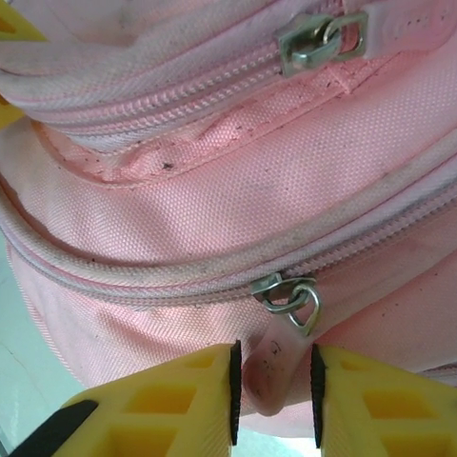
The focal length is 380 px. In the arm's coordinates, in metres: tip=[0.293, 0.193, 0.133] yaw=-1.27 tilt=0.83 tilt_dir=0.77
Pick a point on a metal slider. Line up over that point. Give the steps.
Metal slider: pixel (288, 292)
Where the gripper would land: (276, 362)
Gap right in the picture ≈ 0.008 m
Gap up in the picture ≈ 0.016 m
Picture right, in the arm's axes = (cos(yaw), sin(yaw)) = (cos(-1.27), sin(-1.27)) = (0.296, -0.955)
Picture up, in the arm's axes = (-sin(yaw), cos(yaw)) = (0.955, 0.296)
Move = gap right × picture right + gap up × picture up = 0.008 × (0.296, -0.955) + 0.016 × (0.955, 0.296) = (0.018, -0.003) m
Goal = tip + move = (0.293, 0.193) + (0.018, -0.003) = (0.311, 0.190) m
Length of the move = √(0.018² + (-0.003)²) = 0.018 m
Lined up before the move (within 0.02 m)? 0.018 < 0.02, so yes
